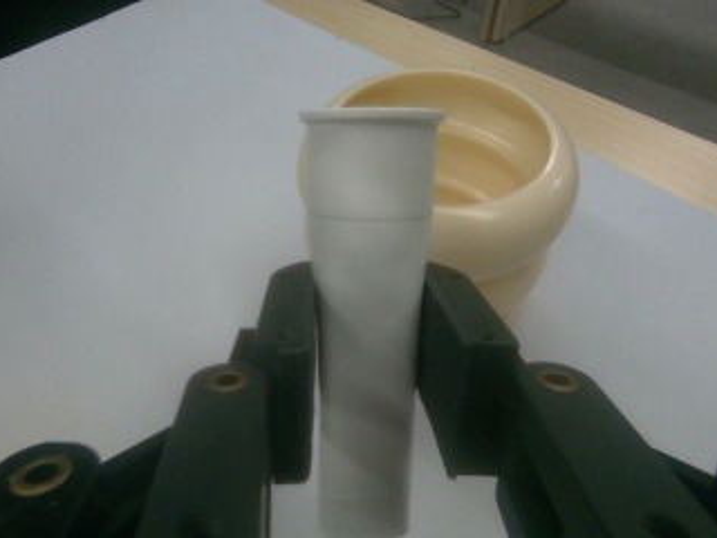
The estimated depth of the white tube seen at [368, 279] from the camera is 8.0 cm.
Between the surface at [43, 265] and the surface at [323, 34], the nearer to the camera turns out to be the surface at [43, 265].
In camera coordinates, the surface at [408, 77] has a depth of 20.3 cm.
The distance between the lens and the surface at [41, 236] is 27.6 cm.
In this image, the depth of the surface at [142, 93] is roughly 36.6 cm.
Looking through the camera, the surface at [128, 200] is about 29.5 cm away.
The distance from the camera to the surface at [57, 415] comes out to 21.1 cm.
